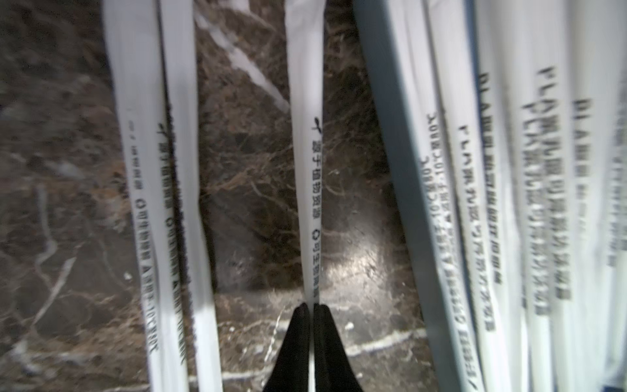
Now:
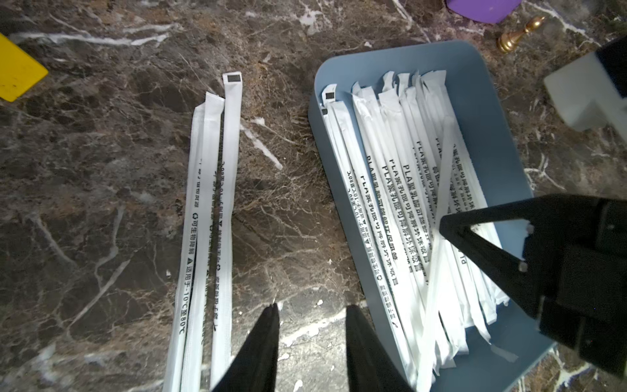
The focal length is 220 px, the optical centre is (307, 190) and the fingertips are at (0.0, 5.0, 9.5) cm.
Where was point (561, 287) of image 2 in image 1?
out of view
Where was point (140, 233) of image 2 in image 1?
[78, 223]
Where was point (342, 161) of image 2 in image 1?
[418, 91]
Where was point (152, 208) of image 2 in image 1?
[83, 187]
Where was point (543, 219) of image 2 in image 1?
out of view
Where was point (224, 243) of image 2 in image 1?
[192, 246]
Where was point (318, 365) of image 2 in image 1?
out of view
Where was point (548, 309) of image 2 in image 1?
out of view
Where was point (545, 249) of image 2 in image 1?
out of view
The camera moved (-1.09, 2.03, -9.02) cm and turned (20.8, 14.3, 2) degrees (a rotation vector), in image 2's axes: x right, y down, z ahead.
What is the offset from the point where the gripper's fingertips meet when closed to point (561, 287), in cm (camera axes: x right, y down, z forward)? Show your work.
In image 1: out of view, so can't triangulate
Depth by eye ≈ 9.6 cm
Right of the camera ≈ 11.1 cm
Down from the camera ≈ 4.0 cm
Offset = (right, down, depth) - fingertips = (11.1, 4.0, 9.6) - (0.0, 5.0, 9.5) = (11.1, -1.0, 0.1) cm
Between the fingers? no
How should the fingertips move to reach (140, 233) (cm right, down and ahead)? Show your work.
In image 1: (78, 223)
Lens distortion: small
Without the rotation = (78, 223) rotated by (-20.8, -14.3, -2) degrees = (-149, 369)
Disparity in x = -149 - 140 = -289 px
Pixels from centre = -149 - 307 = -456 px
Depth = (focal length × move right - pixels from centre × move ahead) / disparity = (220 × (-1.09) - (-456) × (-9.02)) / (-289) = (-239.8 - 4113.12) / (-289) = -4352.92 / (-289) = 15.1 cm
Right of the camera ≈ -11.5 cm
Down from the camera ≈ 2.8 cm
Offset = (right, down, depth) - fingertips = (-11.5, 2.8, 15.1) - (0.0, 5.0, 9.5) = (-11.5, -2.2, 5.6) cm
Between the fingers? no
